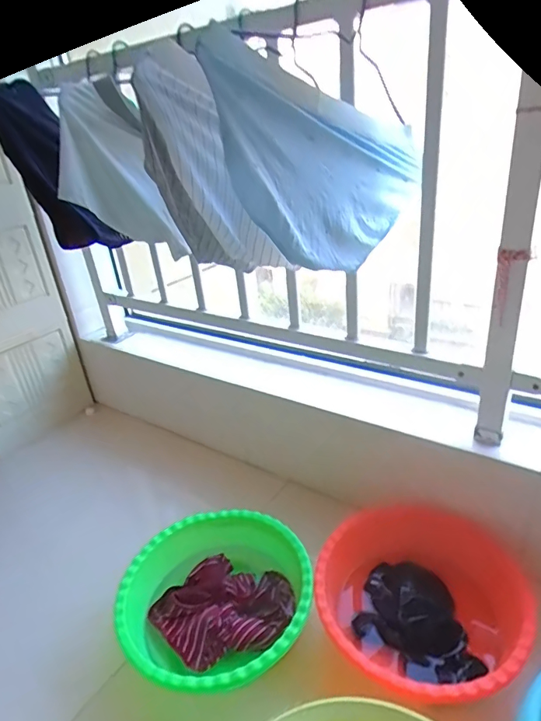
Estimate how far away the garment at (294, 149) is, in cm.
63.2
